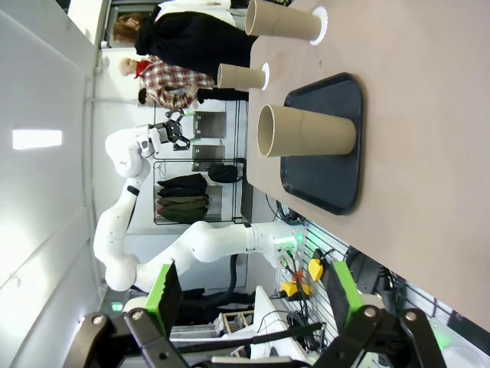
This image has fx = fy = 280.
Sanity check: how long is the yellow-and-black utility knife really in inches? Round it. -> I can't see the yellow-and-black utility knife here.
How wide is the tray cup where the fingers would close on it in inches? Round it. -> 3 in.
